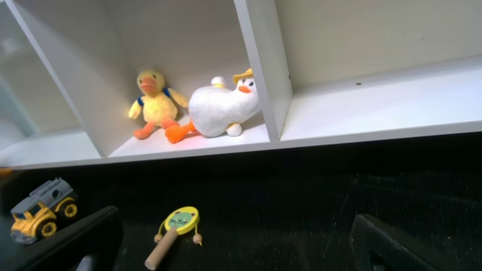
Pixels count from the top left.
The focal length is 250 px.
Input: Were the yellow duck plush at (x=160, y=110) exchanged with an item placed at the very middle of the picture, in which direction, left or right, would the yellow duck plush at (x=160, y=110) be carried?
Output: right
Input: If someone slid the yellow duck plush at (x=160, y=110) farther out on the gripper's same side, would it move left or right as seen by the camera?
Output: left
